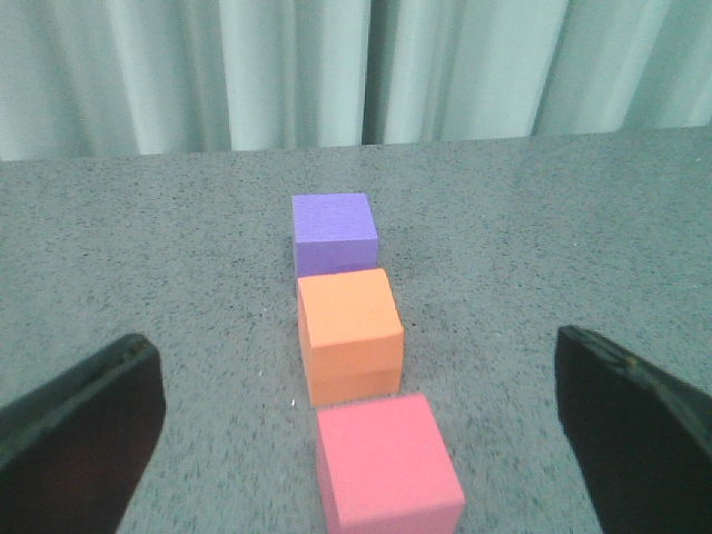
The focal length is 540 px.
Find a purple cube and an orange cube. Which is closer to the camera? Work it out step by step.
Purple cube: at (335, 228), depth ≈ 39.9 cm
Orange cube: at (352, 334), depth ≈ 31.9 cm
Depths: 31.9 < 39.9
Closer to the camera: orange cube
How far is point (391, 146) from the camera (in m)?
0.616
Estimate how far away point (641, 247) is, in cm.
49.7
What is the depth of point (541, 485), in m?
0.319
